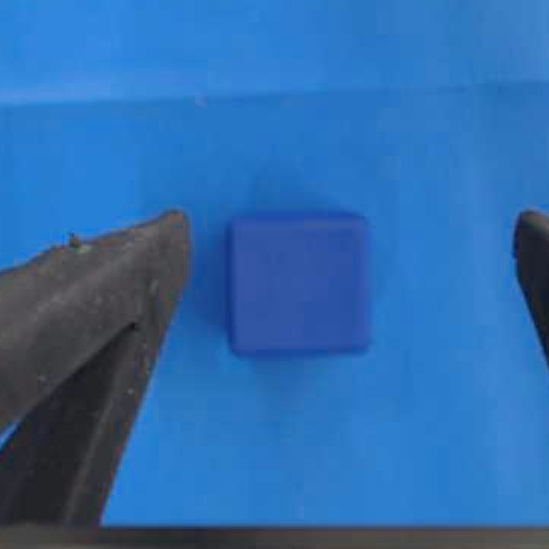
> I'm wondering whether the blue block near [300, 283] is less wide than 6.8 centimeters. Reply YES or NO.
YES.
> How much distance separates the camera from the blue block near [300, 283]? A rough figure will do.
The blue block near [300, 283] sits about 27 centimeters away.
